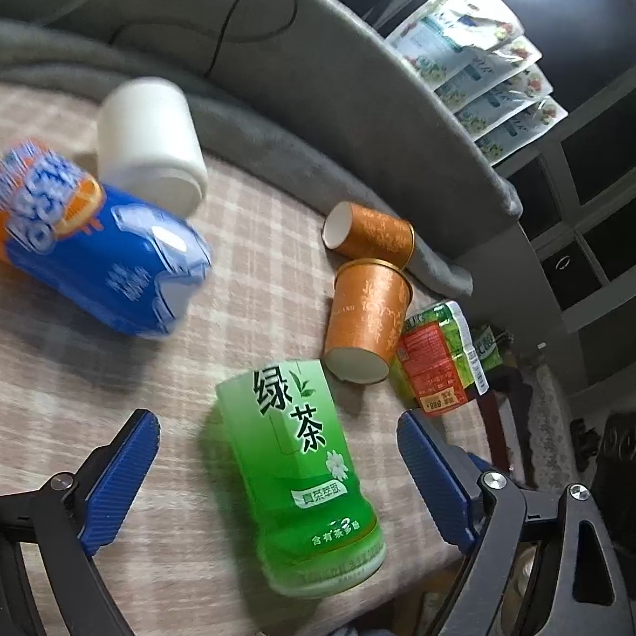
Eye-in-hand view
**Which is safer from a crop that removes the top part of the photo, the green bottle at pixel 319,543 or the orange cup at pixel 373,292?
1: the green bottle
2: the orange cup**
1

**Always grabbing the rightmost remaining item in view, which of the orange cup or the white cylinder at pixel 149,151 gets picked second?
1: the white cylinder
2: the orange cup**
1

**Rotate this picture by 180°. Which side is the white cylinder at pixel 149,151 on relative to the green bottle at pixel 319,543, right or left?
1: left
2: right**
2

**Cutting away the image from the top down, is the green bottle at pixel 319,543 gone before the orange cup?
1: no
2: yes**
1

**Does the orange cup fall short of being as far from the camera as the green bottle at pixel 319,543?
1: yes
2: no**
2

